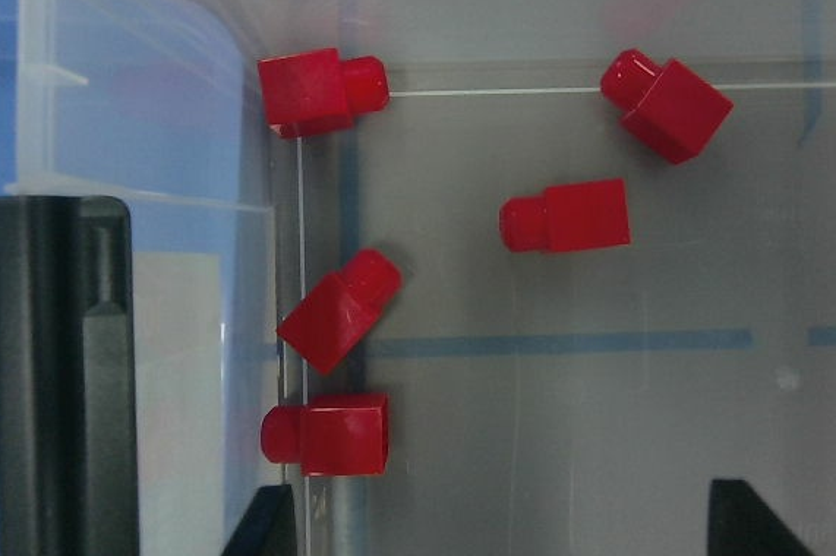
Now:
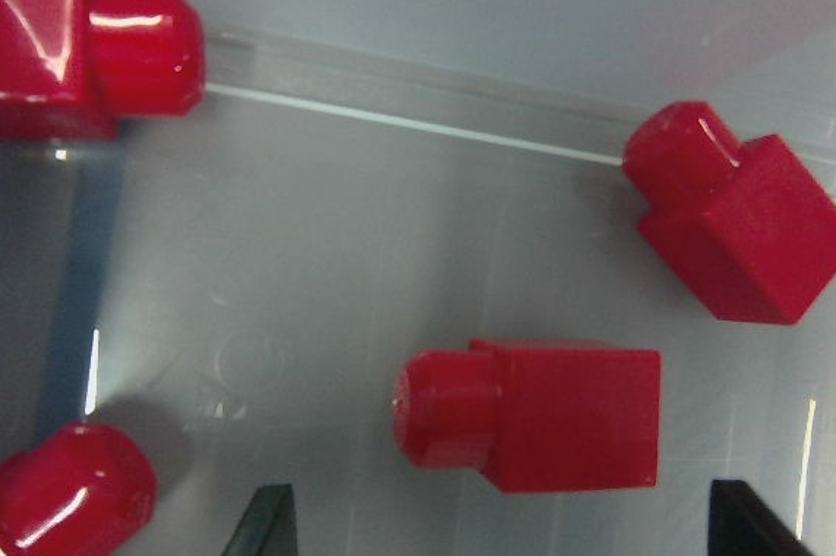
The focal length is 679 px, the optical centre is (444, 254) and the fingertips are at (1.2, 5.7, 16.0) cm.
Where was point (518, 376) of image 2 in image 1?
[551, 200]
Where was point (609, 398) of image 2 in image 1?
[598, 204]
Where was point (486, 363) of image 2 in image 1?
[537, 199]
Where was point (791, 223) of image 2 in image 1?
[689, 102]
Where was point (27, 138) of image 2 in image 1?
[317, 133]
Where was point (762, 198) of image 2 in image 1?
[671, 92]
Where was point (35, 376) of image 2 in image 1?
[338, 236]
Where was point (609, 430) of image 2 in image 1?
[601, 219]
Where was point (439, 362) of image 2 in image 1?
[515, 202]
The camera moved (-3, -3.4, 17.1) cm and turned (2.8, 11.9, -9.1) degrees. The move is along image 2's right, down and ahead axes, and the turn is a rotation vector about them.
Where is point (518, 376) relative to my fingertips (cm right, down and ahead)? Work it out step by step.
In image 1: (551, 200)
Lens distortion: small
With the camera's turn undone = (551, 200) rotated by (-2.8, -11.9, 9.1) degrees = (414, 240)
Parallax in y = 240 - 376 = -136 px
Pixels from centre = 240 - 254 = -14 px
Depth = (focal length × move down - pixels from centre × move ahead) / parallax = (679 × (-3.4) - (-14) × 17.1) / (-136) = (-2308.6 - (-239.4)) / (-136) = -2069.2 / (-136) = 15.2 cm
Right of the camera = (x - centre x) × depth / focal length = (518 - 444) × 15.2 / 679 = 1.7 cm
Down from the camera = (y - centre y) × depth / focal length = (376 - 254) × 15.2 / 679 = 2.7 cm
Offset = (right, down, depth) - fingertips = (1.7, 2.7, 15.2) - (1.2, 5.7, 16.0) = (0.5, -3.0, -0.8) cm
Is that point where the fingertips would close? no
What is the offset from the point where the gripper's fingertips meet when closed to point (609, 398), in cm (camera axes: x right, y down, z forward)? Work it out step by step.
In image 1: (598, 204)
Lens distortion: small
With the camera's turn undone = (598, 204) rotated by (-2.8, -11.9, 9.1) degrees = (458, 251)
Parallax in x = 458 - 609 = -151 px
Pixels from centre = 458 - 444 = 14 px
Depth = (focal length × move right - pixels from centre × move ahead) / parallax = (679 × (-3) - 14 × 17.1) / (-151) = (-2037 - 239.4) / (-151) = -2276.4 / (-151) = 15.1 cm
Right of the camera = (x - centre x) × depth / focal length = (609 - 444) × 15.1 / 679 = 3.7 cm
Down from the camera = (y - centre y) × depth / focal length = (398 - 254) × 15.1 / 679 = 3.2 cm
Offset = (right, down, depth) - fingertips = (3.7, 3.2, 15.1) - (1.2, 5.7, 16.0) = (2.5, -2.5, -0.9) cm
Is that point where the fingertips would close? no
